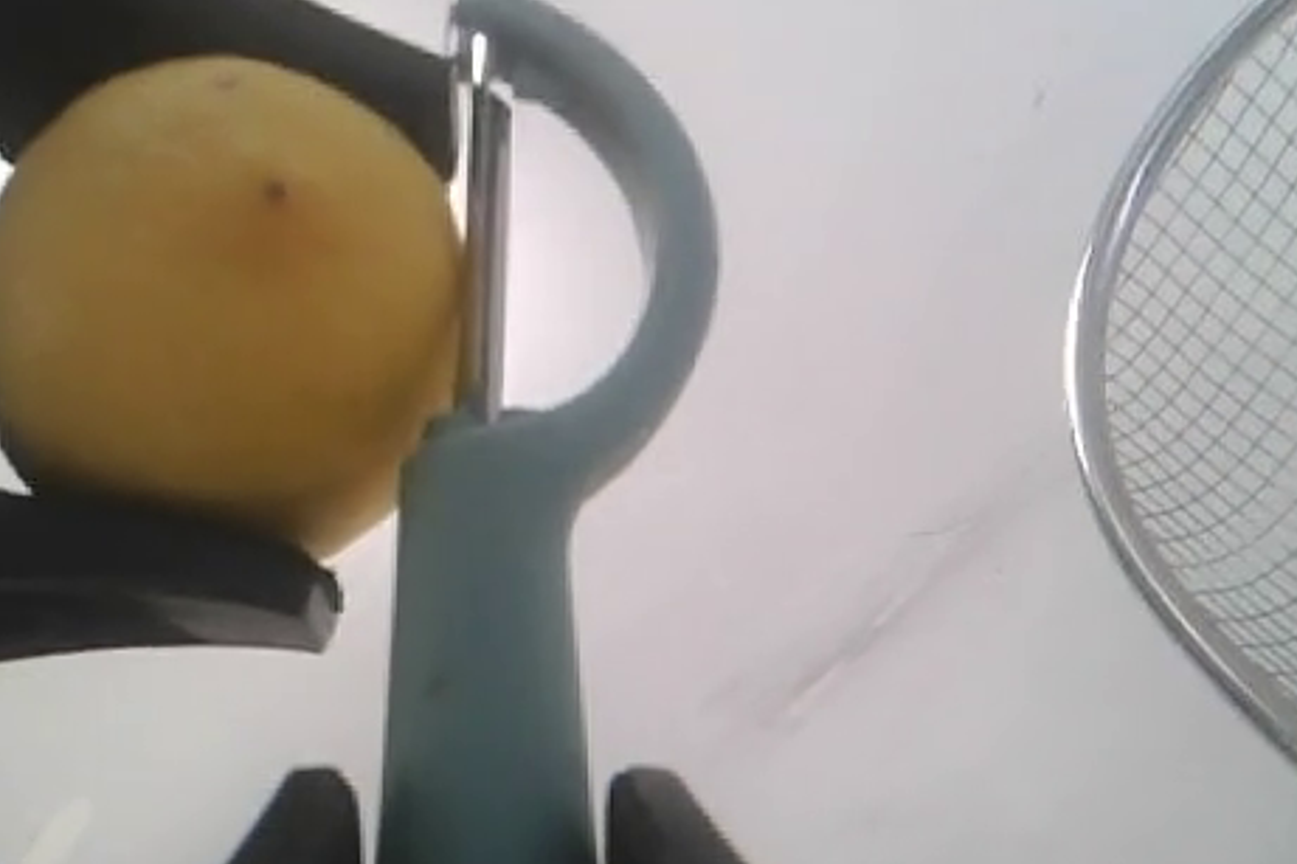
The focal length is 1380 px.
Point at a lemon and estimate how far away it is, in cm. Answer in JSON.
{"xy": [215, 288], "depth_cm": 13.9}
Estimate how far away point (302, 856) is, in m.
0.100
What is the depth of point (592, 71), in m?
0.164
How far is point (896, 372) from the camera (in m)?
0.369
